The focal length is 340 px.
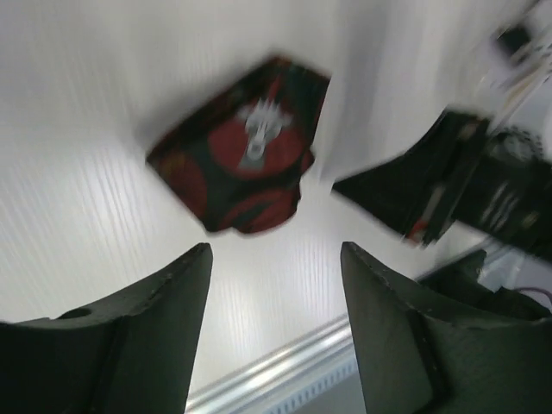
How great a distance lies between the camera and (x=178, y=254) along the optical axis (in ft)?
0.876

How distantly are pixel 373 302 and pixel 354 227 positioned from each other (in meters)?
0.285

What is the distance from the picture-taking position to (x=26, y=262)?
20.6 cm

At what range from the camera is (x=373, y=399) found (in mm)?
100

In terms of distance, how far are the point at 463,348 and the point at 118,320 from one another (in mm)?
63

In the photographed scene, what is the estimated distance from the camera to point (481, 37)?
1.167 ft

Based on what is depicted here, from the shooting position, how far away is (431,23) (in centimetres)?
30.9

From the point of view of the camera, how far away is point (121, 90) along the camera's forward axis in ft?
0.639

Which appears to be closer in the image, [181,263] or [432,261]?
[181,263]

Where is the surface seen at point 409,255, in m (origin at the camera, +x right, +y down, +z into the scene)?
(0.195, 0.077, 0.476)

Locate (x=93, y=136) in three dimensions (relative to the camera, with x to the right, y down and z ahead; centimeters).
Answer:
(-10.4, -3.8, 19.8)

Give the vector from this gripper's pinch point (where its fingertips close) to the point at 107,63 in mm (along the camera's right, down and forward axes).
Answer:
(-87, -92, 35)

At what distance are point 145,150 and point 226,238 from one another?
103 millimetres

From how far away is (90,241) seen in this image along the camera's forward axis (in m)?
0.224

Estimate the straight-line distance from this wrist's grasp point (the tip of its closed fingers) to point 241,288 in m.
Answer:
0.189

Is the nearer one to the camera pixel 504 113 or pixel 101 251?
pixel 101 251

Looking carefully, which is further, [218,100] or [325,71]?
[325,71]

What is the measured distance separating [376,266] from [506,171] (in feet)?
0.519

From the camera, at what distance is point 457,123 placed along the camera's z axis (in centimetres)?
22.1

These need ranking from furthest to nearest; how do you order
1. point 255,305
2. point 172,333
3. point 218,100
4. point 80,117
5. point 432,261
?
point 432,261, point 255,305, point 218,100, point 80,117, point 172,333

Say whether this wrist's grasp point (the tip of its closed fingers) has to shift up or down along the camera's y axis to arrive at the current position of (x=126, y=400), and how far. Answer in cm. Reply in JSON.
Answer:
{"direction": "down", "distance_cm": 2.5}

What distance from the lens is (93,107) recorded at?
0.625 ft

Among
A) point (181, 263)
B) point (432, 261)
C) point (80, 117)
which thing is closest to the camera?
point (181, 263)

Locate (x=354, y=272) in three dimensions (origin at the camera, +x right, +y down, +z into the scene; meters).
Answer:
(0.031, 0.026, 0.126)

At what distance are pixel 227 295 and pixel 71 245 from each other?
14.5cm

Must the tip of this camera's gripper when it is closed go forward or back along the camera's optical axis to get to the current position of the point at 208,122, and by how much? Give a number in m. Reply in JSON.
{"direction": "forward", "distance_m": 0.060}

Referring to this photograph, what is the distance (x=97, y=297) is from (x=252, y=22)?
0.715 feet
